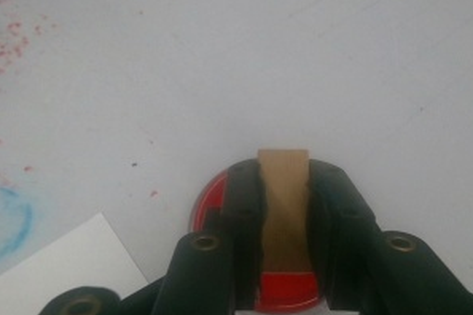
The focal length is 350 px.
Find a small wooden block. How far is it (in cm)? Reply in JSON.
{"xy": [284, 164], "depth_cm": 10.3}
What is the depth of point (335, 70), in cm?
23.2
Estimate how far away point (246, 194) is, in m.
0.088
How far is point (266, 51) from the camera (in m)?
0.240
